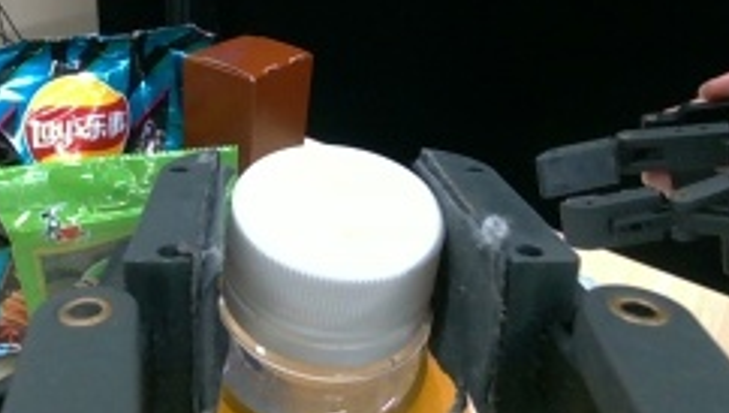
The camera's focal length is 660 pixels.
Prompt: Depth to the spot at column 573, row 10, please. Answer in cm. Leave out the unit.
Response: 111

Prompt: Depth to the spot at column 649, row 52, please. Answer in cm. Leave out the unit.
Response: 108

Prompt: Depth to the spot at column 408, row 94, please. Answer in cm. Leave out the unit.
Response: 132

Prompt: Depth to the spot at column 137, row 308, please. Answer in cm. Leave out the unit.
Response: 7

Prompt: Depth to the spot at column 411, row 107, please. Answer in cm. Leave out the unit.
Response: 133

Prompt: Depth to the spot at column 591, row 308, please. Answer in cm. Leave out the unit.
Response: 7

